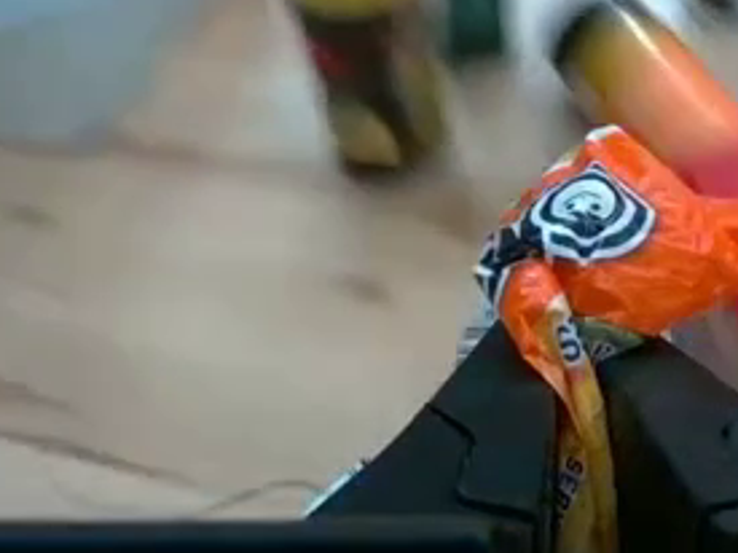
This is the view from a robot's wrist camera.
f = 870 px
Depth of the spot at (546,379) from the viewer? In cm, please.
around 8.0 cm
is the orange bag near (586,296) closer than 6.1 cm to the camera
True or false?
false
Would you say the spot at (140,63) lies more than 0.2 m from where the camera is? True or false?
true
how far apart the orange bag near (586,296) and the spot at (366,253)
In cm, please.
around 24.8 cm
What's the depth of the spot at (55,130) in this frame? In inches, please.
around 15.2 in
